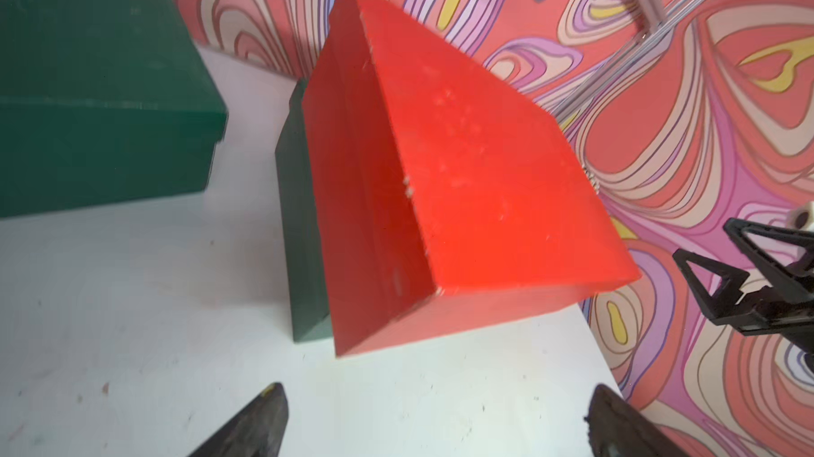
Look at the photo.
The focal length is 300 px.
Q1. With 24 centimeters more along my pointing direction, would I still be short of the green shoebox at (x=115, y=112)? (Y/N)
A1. N

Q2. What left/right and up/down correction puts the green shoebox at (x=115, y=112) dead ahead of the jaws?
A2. left 22.2 centimeters, up 6.2 centimeters

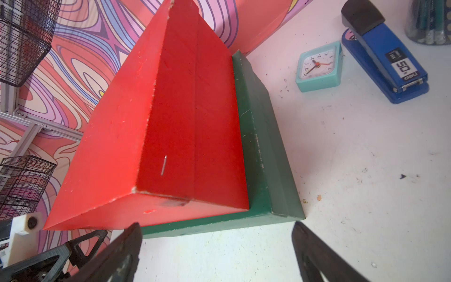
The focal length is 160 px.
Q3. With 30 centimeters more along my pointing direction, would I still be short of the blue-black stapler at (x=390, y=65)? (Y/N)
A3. N

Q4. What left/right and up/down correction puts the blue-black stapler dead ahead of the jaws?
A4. right 20.8 centimeters, up 7.9 centimeters

